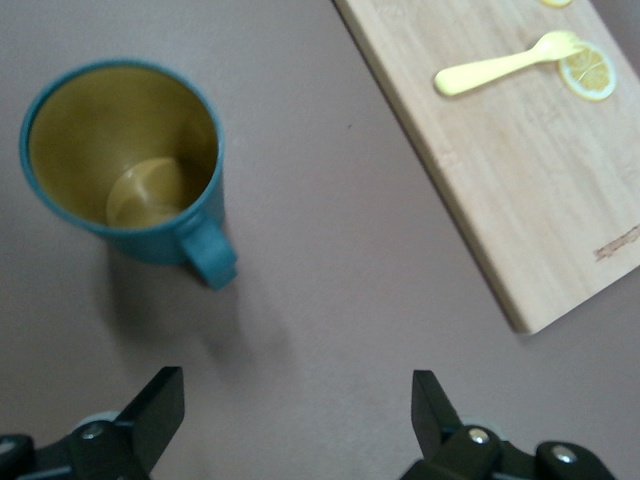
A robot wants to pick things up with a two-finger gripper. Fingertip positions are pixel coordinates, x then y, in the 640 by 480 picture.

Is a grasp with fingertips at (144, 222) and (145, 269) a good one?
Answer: Yes

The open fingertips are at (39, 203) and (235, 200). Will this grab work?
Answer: Yes

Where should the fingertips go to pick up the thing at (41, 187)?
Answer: [[52, 218], [236, 164]]

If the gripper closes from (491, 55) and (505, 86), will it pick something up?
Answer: Yes

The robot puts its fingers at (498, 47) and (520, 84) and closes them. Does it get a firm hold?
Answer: Yes

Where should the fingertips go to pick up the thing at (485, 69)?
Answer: [[501, 48], [520, 84]]

